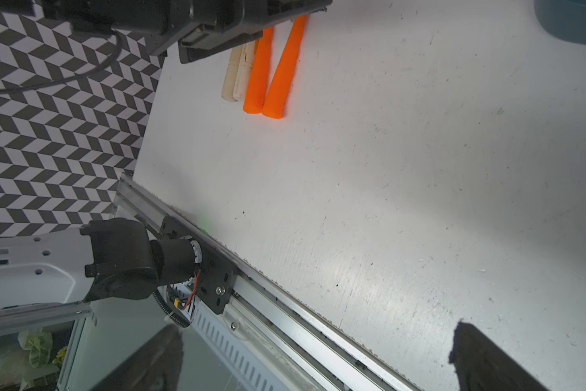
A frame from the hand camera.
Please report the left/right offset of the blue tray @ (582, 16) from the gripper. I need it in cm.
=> right 17.9
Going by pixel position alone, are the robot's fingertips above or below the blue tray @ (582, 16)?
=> below
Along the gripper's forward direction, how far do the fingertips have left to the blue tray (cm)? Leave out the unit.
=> 13.7
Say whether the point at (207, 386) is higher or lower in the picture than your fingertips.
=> lower
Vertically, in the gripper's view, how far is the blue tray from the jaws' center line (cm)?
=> up 9.7
